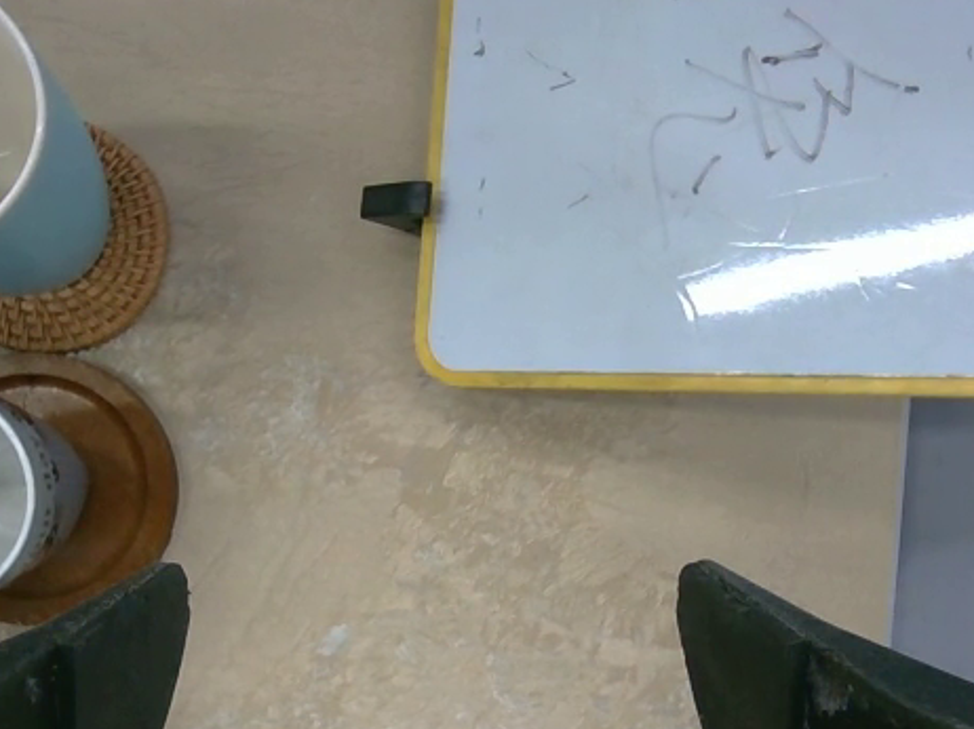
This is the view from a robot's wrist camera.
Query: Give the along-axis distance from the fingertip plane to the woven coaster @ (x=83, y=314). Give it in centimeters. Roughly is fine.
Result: Along the tool axis, the woven coaster @ (x=83, y=314) sits beyond the tool tip by 18cm.
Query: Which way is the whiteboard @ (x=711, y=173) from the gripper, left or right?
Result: With the gripper as reference, the whiteboard @ (x=711, y=173) sits to the right.
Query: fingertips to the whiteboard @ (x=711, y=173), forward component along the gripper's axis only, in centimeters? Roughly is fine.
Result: For the fingertips to be even with the whiteboard @ (x=711, y=173), the arm must advance 17cm.
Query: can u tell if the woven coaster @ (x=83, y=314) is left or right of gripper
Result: With the gripper as reference, the woven coaster @ (x=83, y=314) sits to the left.
